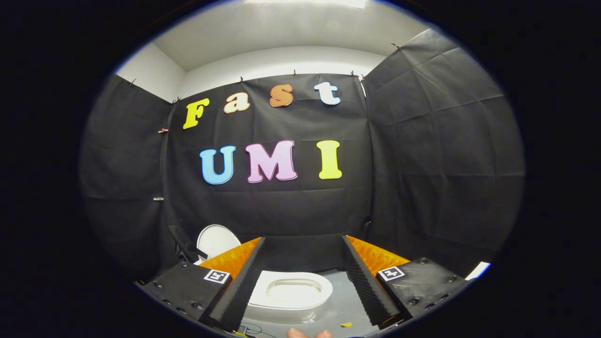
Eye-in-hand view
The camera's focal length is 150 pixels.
Estimate depth: the spot at pixel <290, 217>. I need it in cm.
The depth is 102.2 cm.
So how far away from us is the spot at pixel <328, 152> in this picture? I need it in cm.
Depth: 107.0 cm.
Would you say the spot at pixel <210, 98> lies more than 50 cm from where the camera is? Reply YES or NO.
YES.
